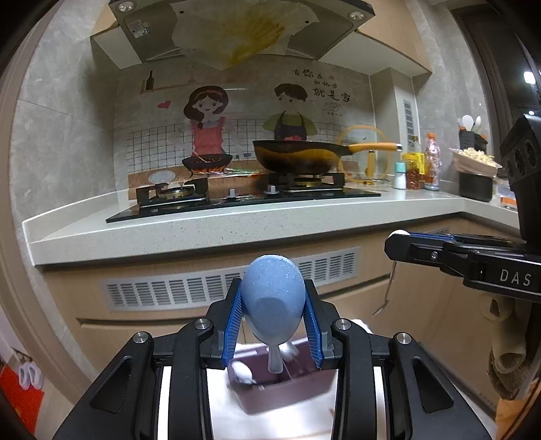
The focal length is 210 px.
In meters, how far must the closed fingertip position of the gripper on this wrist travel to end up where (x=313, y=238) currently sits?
0.30

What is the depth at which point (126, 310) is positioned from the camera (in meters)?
0.34

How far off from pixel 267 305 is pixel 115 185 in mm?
992

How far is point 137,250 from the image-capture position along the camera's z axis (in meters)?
0.30

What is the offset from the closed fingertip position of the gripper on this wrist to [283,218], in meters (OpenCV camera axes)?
(0.021, -0.053, 0.230)

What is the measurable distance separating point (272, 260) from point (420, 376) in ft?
0.28

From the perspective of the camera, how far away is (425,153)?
0.77 metres

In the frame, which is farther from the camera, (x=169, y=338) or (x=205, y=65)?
(x=205, y=65)

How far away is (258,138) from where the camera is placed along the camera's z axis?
2.857 ft

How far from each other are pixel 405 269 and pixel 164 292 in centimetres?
64.4

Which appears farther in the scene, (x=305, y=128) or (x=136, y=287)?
(x=305, y=128)

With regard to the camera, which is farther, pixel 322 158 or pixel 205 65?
pixel 205 65

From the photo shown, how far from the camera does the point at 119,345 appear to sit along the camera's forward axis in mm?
356

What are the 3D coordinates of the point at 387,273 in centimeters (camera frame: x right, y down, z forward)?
(32.6, 12.4, 51.1)

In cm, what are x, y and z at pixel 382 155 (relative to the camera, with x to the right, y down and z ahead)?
(62.3, -41.2, 100.1)

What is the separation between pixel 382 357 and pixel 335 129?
1.09 meters

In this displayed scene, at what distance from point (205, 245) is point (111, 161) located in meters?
0.77

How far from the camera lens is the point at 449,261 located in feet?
0.29

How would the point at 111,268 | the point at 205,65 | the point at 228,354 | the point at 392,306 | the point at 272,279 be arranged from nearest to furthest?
1. the point at 228,354
2. the point at 272,279
3. the point at 111,268
4. the point at 392,306
5. the point at 205,65

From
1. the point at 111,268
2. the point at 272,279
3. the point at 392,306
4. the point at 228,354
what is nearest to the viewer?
the point at 228,354

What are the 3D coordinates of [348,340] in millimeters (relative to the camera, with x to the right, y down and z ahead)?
(29, 42, 67)

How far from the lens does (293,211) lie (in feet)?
1.19

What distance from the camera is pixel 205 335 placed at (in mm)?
71

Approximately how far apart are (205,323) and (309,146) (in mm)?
550

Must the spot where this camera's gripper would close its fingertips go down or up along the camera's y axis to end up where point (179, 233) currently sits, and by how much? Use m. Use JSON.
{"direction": "up", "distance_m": 0.029}

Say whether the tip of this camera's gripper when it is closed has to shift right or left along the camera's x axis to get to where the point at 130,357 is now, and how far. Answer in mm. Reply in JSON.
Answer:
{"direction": "left", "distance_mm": 51}

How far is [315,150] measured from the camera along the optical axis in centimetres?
54.2
